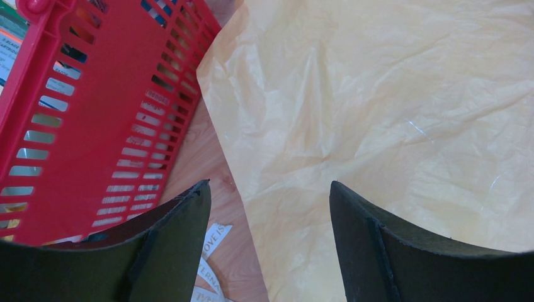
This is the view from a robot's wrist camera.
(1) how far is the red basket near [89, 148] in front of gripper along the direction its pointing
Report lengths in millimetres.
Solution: About 97 millimetres.
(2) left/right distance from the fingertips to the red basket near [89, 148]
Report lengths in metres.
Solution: 0.186 metres left.
